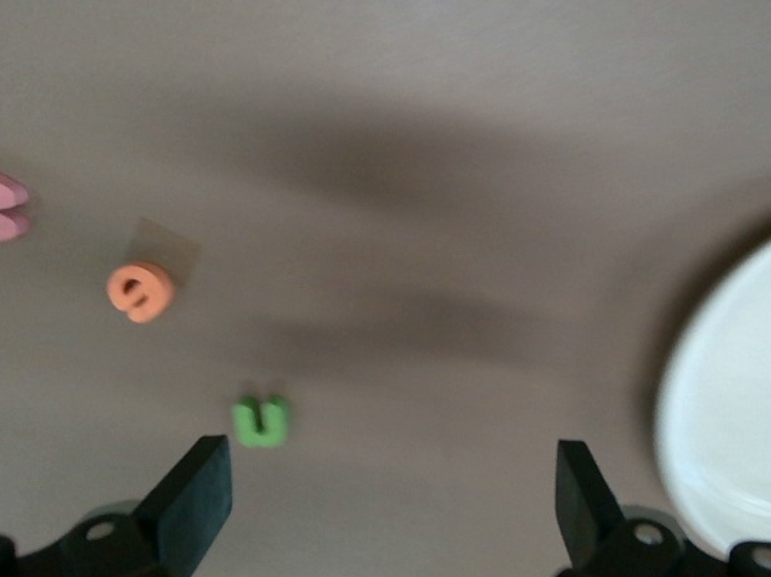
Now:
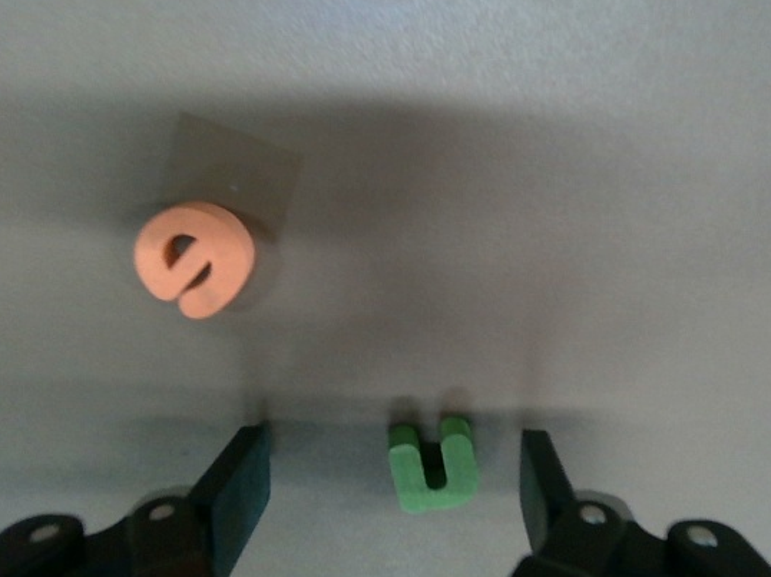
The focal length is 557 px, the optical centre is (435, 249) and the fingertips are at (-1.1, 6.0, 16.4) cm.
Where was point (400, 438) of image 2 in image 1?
[242, 402]
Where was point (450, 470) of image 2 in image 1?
[271, 425]
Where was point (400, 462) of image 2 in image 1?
[241, 416]
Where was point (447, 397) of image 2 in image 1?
[274, 383]
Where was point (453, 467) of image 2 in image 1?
[272, 424]
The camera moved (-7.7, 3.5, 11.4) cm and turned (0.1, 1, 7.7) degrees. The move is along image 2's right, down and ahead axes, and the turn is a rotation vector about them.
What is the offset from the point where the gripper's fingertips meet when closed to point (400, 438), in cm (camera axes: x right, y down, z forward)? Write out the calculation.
Same point in image 1: (242, 402)
Lens distortion: small
With the camera's turn undone = (242, 402) rotated by (-0.1, -1, -7.7) degrees = (253, 429)
Parallax in x = 253 − 400 = -147 px
Pixels from centre = 253 − 435 = -182 px
Depth = (focal length × move right − pixels from centre × move ahead) / parallax = (557 × (-7.7) − (-182) × 11.4) / (-147) = (-4288.9 − (-2074.8)) / (-147) = -2214.1 / (-147) = 15.1 cm
Right of the camera = (x − centre x) × depth / focal length = (400 − 435) × 15.1 / 557 = -0.9 cm
Down from the camera = (y − centre y) × depth / focal length = (438 − 249) × 15.1 / 557 = 5.1 cm
From the fingertips = (right, down, depth) − fingertips = (-0.9, 5.1, 15.1) − (-1.1, 6.0, 16.4) = (0.2, -0.9, -1.3) cm
Between the fingers? yes
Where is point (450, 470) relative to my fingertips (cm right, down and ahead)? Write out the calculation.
Same point in image 1: (271, 425)
Lens distortion: small
With the camera's turn undone = (271, 425) rotated by (-0.1, -1, -7.7) degrees = (286, 448)
Parallax in x = 286 − 450 = -164 px
Pixels from centre = 286 − 435 = -149 px
Depth = (focal length × move right − pixels from centre × move ahead) / parallax = (557 × (-7.7) − (-149) × 11.4) / (-164) = (-4288.9 − (-1698.6)) / (-164) = -2590.3 / (-164) = 15.8 cm
Right of the camera = (x − centre x) × depth / focal length = (450 − 435) × 15.8 / 557 = 0.4 cm
Down from the camera = (y − centre y) × depth / focal length = (470 − 249) × 15.8 / 557 = 6.3 cm
From the fingertips = (right, down, depth) − fingertips = (0.4, 6.3, 15.8) − (-1.1, 6.0, 16.4) = (1.5, 0.3, -0.6) cm
Between the fingers? yes
